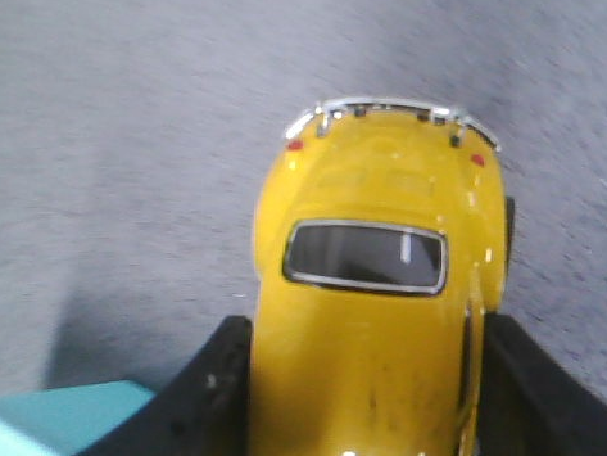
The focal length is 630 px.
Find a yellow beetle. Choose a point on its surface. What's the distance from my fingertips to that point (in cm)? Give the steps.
Where the fingertips would meet: at (364, 394), depth ~ 11.6 cm
Yellow beetle: at (381, 234), depth ~ 9.8 cm
Forward = object depth - fingertip depth = 9.8 - 11.6 = -1.8 cm
Right of the fingertips ~ 0.3 cm
Down from the fingertips ~ -3.0 cm
Distance = sqrt(forward**2 + right**2 + down**2) = sqrt((-1.8)**2 + 0.3**2 + (-3.0)**2) = 3.5 cm
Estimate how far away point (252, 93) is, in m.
0.333
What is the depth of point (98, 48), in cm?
36.8
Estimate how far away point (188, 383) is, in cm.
8.7
